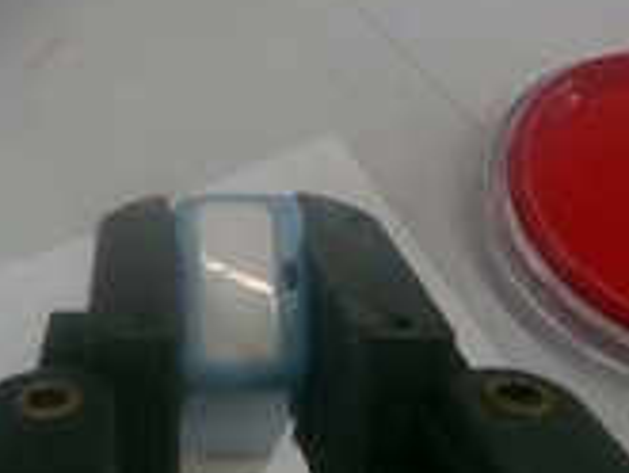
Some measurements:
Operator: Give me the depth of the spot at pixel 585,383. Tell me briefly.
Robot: 17.2 cm or so.
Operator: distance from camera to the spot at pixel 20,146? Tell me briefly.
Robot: Roughly 18.9 cm from the viewpoint.
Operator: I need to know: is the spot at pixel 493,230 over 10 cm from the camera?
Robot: Yep
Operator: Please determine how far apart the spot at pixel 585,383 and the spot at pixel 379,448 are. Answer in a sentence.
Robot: My estimate is 11.3 cm.
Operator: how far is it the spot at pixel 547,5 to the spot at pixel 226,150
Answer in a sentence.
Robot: My estimate is 9.7 cm.
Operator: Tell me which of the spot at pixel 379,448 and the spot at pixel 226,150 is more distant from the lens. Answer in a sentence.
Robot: That would be the spot at pixel 226,150.
